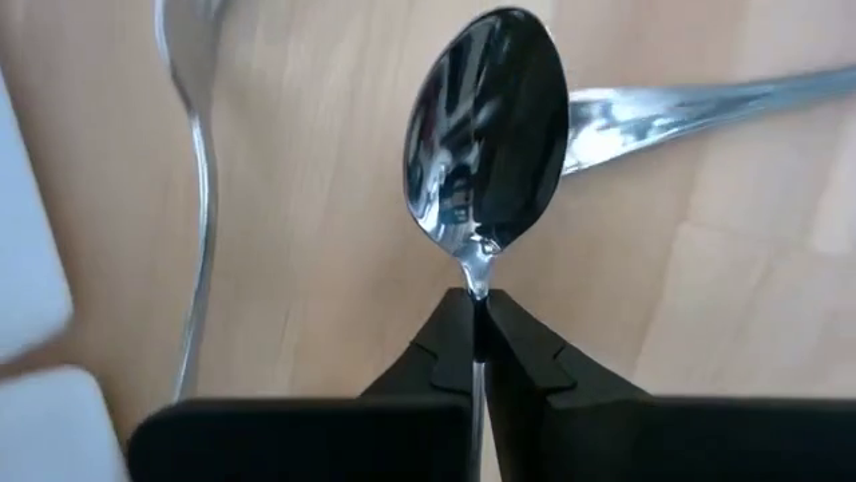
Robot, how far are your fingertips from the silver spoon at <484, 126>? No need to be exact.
2 inches
